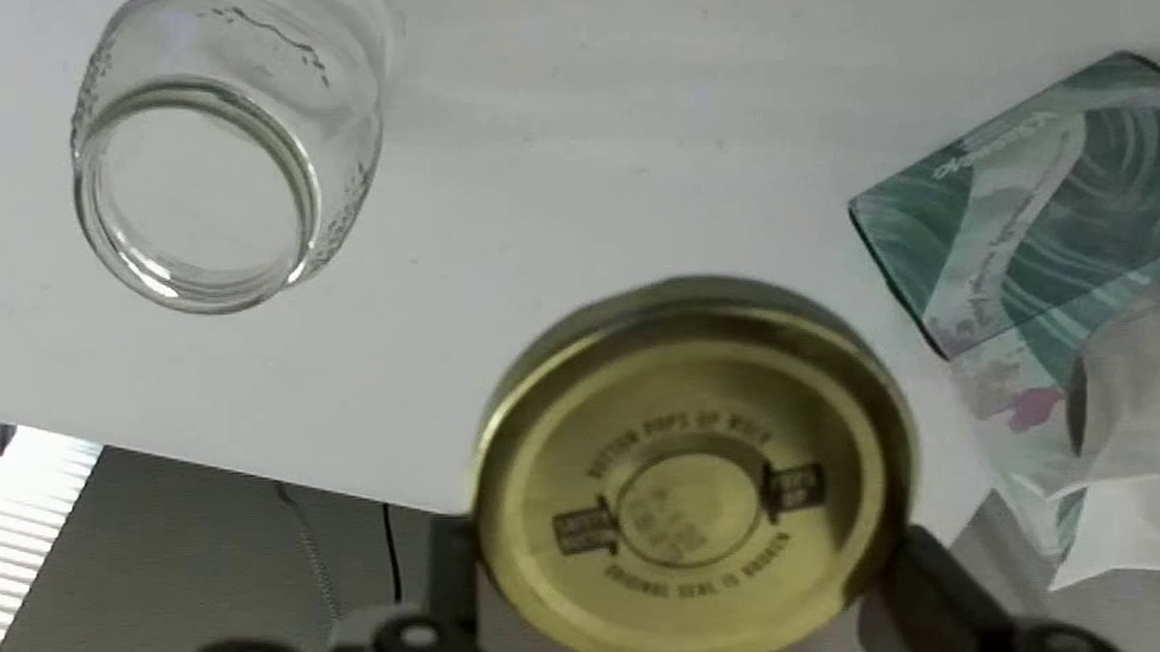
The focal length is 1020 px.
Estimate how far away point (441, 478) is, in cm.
53.7
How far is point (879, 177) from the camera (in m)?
0.430
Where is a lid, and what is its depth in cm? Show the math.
Position in the image: (691, 483)
Edge pixels: (476, 485), (904, 485)
Apparent span = 904 - 476 = 428 px
Real span ≈ 6.3 cm
Depth = focal length * real span / apparent span = 1020 * 6.3 / 428 = 15.0 cm
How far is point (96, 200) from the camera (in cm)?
26.3
